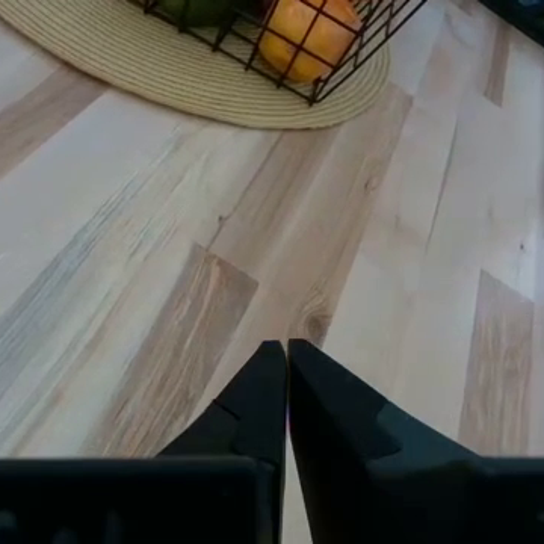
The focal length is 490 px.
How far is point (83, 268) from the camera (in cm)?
22.3
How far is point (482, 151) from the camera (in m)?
0.42
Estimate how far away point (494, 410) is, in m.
0.28
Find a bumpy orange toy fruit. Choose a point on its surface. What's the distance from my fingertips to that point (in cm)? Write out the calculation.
Where the fingertips would meet: pixel (284, 362), depth ≈ 11.0 cm
Bumpy orange toy fruit: pixel (330, 38), depth ≈ 32.9 cm
Forward = object depth - fingertip depth = 32.9 - 11.0 = 21.9 cm
Right of the fingertips ≈ 5.2 cm
Down from the fingertips ≈ -18.0 cm
Total distance = √(forward² + right² + down²) = √(21.9² + 5.2² + (-18.0)²) = 28.8 cm
